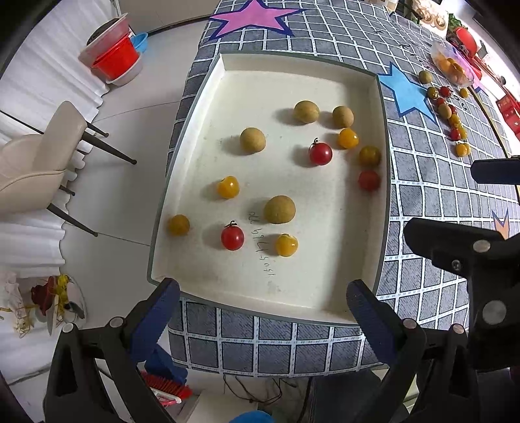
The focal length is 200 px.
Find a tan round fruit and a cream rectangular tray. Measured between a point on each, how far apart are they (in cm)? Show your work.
Tan round fruit: at (280, 209), depth ≈ 17.4 cm
Cream rectangular tray: at (340, 222), depth ≈ 19.0 cm
Difference in the image plane ≈ 6.3 cm
Depth difference = 19.0 - 17.4 = 1.6 cm
Total distance = √(difference in the image plane² + depth difference²) = √(6.3² + 1.6²) = 6.5 cm
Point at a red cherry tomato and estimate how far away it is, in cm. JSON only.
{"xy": [320, 153], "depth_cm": 17.9}
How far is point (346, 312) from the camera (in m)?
0.179
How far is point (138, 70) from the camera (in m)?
0.917
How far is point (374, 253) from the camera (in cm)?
16.7
